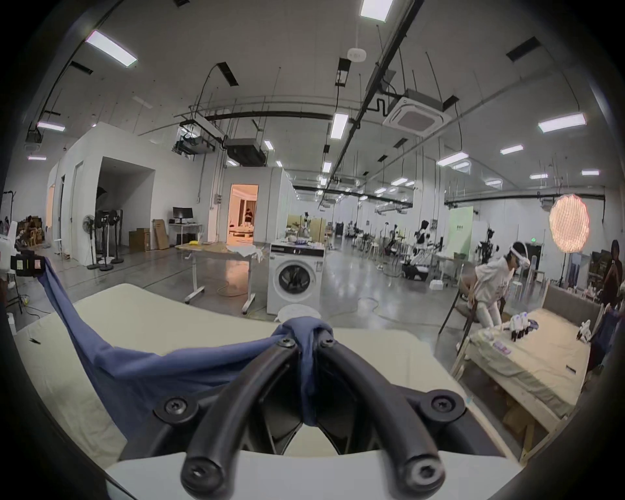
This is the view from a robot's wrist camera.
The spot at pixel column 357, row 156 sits 8.4 meters from the camera.
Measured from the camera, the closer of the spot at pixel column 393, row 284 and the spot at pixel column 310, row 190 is the spot at pixel column 393, row 284.
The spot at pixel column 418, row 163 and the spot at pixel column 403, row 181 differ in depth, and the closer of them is the spot at pixel column 418, row 163.
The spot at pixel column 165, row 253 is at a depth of 4.0 meters.
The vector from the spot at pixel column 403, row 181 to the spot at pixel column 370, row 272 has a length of 5.0 meters.
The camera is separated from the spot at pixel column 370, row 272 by 4.8 meters.
